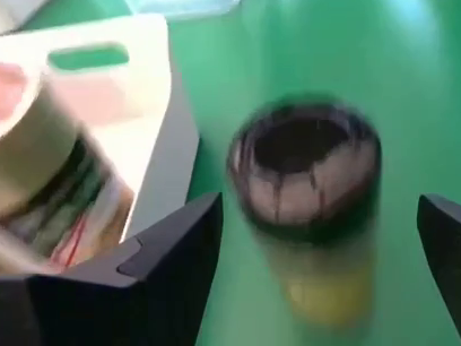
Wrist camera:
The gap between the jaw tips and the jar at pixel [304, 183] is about 0.5 inches.
